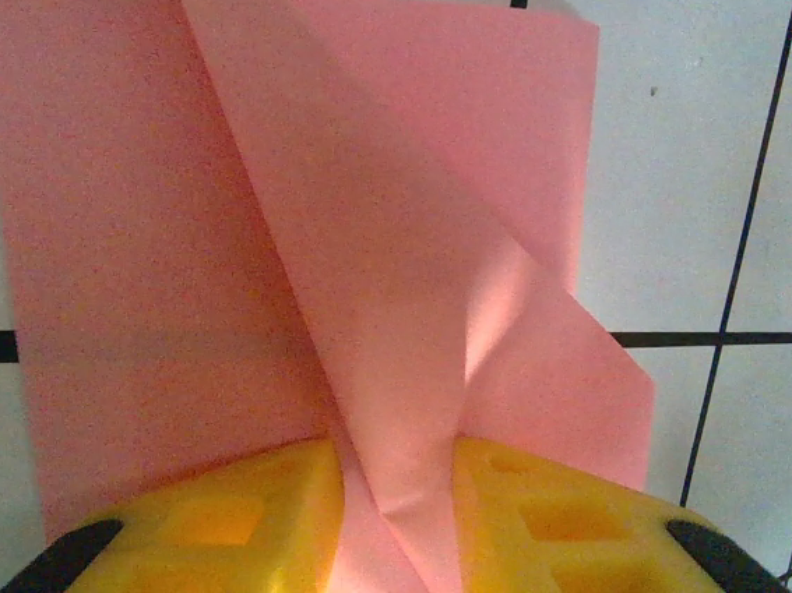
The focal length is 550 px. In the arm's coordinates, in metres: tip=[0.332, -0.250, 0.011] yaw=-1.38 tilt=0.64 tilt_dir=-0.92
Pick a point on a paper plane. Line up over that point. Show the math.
Paper plane: pixel (285, 203)
Where the gripper would land: (388, 462)
Gap right in the picture ≈ -0.017 m
Gap up in the picture ≈ 0.044 m
Picture right, in the arm's axes = (cos(yaw), sin(yaw)) = (cos(-1.38), sin(-1.38)) = (0.190, -0.982)
Picture up, in the arm's axes = (-sin(yaw), cos(yaw)) = (0.982, 0.190)
Move = gap right * picture right + gap up * picture up = -0.017 * (0.190, -0.982) + 0.044 * (0.982, 0.190) = (0.040, 0.025) m
Target = tip + move = (0.332, -0.250) + (0.040, 0.025) = (0.372, -0.225) m
Distance to move = sqrt(0.040^2 + 0.025^2) = 0.047 m
Lined up to begin with (within 0.02 m)? 0.047 >= 0.02, so no
